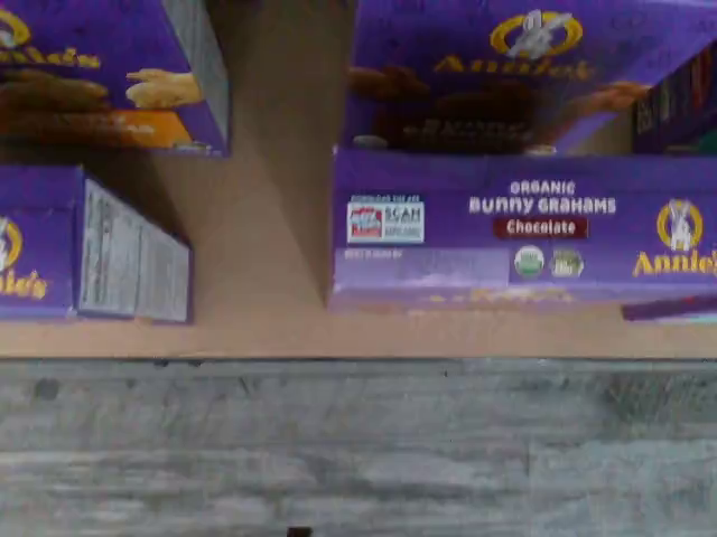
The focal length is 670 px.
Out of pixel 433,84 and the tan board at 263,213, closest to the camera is pixel 433,84.
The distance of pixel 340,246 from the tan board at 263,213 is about 210 millimetres.
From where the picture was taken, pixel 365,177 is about 217 millimetres away.
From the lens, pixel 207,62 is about 327 millimetres away.
